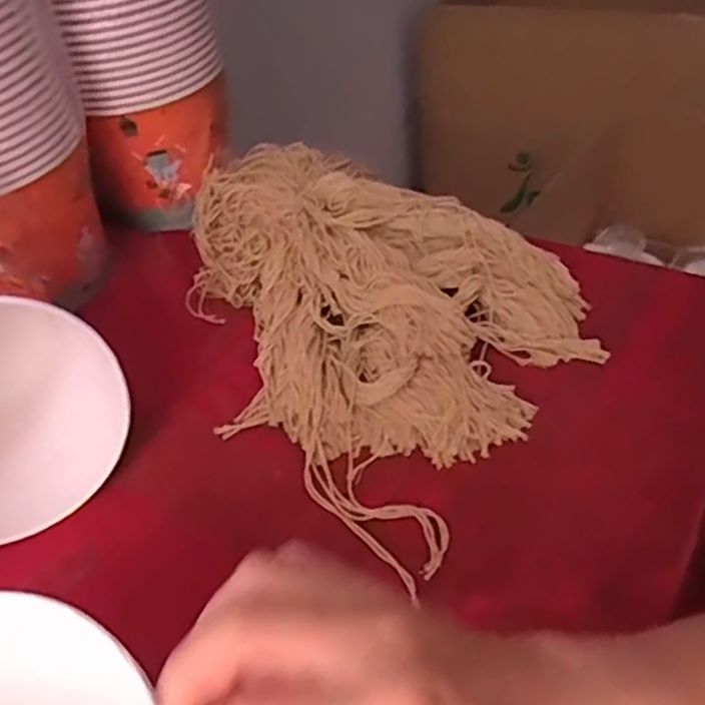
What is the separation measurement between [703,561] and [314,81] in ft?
5.600

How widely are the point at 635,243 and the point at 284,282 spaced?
75.8 centimetres

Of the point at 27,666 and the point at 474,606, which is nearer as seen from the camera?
the point at 27,666

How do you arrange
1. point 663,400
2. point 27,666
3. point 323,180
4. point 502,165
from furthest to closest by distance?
1. point 502,165
2. point 323,180
3. point 663,400
4. point 27,666

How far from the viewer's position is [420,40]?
5.384 feet

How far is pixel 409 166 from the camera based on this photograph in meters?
1.933

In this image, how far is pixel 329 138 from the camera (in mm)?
2063

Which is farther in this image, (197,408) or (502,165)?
(502,165)

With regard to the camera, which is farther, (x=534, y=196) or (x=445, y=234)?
(x=534, y=196)

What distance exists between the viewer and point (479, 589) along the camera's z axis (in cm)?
41.0

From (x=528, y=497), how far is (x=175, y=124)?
1.482ft

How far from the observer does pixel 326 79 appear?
203.3 cm

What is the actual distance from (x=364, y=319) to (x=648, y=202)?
111.1cm

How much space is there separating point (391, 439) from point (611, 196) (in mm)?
1215

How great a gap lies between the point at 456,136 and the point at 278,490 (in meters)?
1.443

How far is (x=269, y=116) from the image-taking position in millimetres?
2118

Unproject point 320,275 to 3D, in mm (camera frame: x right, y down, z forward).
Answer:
(-24, -58, 533)

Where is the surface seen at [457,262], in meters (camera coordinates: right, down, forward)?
(0.081, -0.069, 0.548)

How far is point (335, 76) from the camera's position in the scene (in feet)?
6.668

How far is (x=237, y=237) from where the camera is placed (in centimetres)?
57.9

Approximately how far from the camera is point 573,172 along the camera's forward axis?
1.534 meters

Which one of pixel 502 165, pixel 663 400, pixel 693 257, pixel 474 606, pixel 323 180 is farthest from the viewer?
pixel 502 165

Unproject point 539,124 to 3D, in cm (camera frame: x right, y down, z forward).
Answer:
(39.6, -48.4, 150.6)
